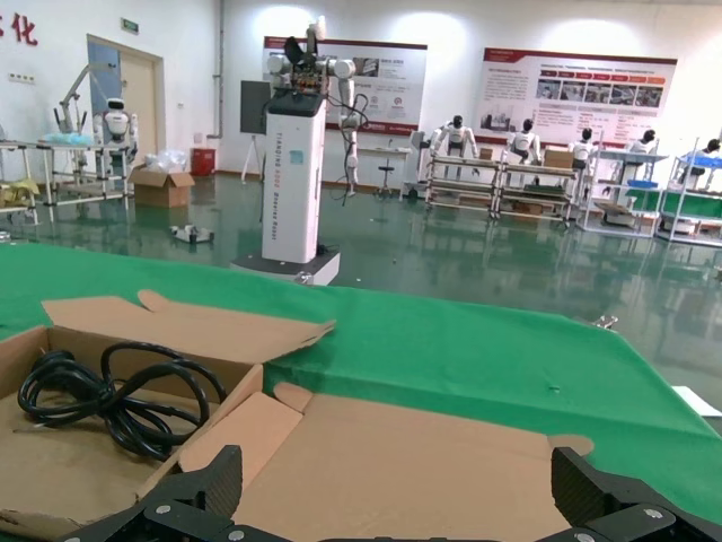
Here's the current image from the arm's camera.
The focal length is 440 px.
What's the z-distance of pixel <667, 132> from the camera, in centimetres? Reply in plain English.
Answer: 590 centimetres.
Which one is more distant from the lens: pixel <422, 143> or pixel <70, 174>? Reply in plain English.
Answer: That would be pixel <422, 143>.
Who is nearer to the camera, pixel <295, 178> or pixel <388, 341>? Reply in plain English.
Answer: The nearer one is pixel <388, 341>.
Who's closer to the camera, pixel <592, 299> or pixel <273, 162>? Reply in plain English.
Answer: Pixel <273, 162> is in front.
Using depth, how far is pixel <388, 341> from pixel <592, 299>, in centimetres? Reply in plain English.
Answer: Roughly 318 centimetres.
